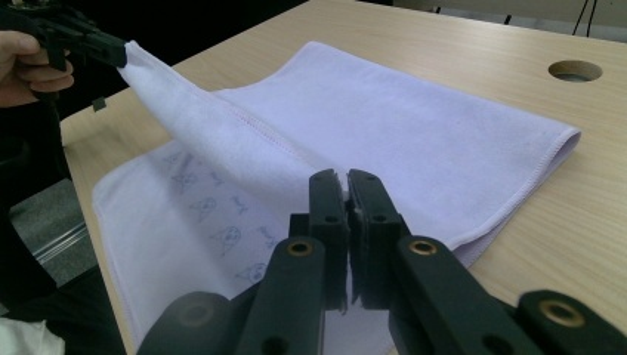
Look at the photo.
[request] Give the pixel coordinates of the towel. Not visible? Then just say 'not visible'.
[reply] [413, 126]
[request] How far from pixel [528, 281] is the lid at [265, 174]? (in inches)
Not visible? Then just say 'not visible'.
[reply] not visible
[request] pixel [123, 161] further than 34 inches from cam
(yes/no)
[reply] no
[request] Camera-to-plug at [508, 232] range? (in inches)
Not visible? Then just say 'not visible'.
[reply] not visible
